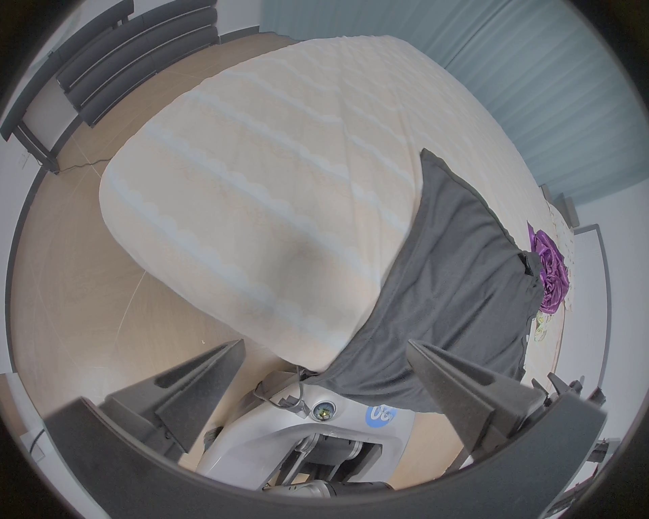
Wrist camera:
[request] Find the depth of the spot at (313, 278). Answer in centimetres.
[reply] It's 16 cm away.
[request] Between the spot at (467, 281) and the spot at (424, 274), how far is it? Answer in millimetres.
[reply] Just about 100 mm.
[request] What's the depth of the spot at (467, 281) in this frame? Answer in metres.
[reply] 0.21 m from the camera.
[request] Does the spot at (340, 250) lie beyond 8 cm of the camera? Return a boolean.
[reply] true
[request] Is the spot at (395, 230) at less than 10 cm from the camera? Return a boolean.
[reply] false
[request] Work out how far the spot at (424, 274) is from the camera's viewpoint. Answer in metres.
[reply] Estimated at 0.19 m.
